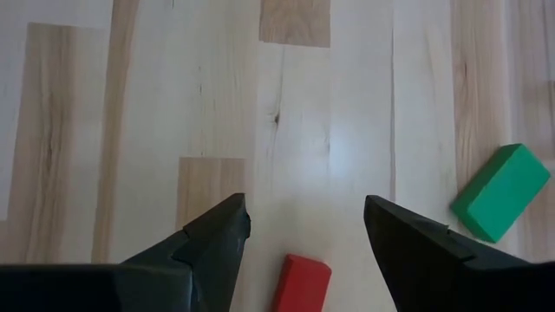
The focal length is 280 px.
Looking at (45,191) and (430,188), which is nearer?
(45,191)

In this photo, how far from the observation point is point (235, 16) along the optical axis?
0.572 ft

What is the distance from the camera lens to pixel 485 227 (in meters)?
0.168

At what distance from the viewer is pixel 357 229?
172 mm

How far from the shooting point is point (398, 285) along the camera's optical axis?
8.3cm

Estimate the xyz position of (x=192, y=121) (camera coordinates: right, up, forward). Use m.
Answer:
(-0.053, 0.021, 0.165)

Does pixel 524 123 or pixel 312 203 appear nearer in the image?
pixel 312 203

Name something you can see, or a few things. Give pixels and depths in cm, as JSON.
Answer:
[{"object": "red block", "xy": [302, 282], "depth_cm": 15.0}, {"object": "green block", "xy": [500, 192], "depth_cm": 17.1}]

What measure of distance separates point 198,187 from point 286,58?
95mm

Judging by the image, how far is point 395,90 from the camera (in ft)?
0.604

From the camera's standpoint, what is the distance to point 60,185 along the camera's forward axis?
0.152 meters

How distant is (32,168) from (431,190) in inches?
9.23

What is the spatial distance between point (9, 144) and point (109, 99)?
0.184 ft

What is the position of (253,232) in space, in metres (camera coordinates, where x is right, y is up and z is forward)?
(-0.017, -0.044, 0.164)

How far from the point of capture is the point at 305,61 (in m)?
0.178

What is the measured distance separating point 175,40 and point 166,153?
69mm

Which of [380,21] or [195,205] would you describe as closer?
[195,205]

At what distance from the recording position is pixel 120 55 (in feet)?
0.535
